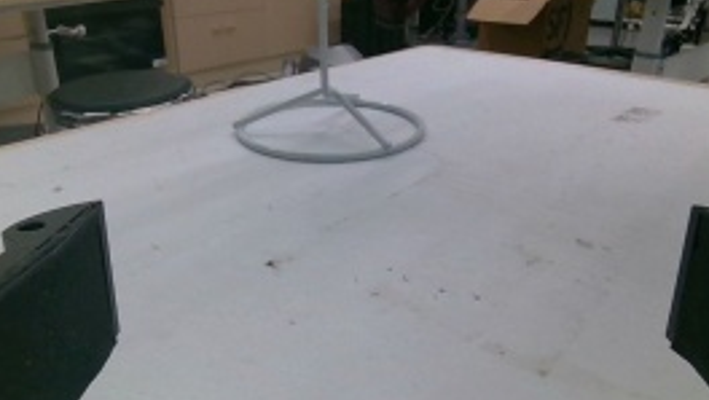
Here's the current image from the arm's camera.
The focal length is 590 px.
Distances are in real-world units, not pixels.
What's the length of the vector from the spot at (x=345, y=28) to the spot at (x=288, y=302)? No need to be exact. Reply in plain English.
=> Just about 10 ft.
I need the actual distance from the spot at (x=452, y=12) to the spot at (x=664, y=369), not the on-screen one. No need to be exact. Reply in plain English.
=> The distance is about 12 ft.
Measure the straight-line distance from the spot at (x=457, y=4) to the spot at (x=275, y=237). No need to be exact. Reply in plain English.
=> ~11 ft
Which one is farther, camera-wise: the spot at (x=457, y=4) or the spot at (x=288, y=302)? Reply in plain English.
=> That's the spot at (x=457, y=4).
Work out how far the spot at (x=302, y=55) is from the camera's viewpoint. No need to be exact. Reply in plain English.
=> It's about 11 ft away.
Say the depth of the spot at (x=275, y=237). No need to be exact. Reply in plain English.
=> About 1 ft.
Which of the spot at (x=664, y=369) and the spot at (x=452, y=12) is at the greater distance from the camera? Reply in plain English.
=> Farther: the spot at (x=452, y=12)
